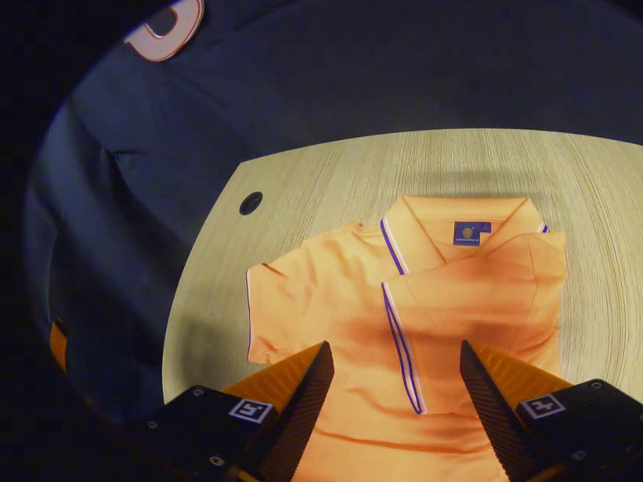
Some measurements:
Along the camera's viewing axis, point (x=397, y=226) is 26.3 centimetres out.
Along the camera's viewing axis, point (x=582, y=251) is 15.1 centimetres out.
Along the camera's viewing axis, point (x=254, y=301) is 31.2 centimetres out.
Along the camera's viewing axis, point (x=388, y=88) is 28.5 centimetres out.
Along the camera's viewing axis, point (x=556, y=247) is 16.6 centimetres out.
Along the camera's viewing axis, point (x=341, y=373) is 21.0 centimetres out.
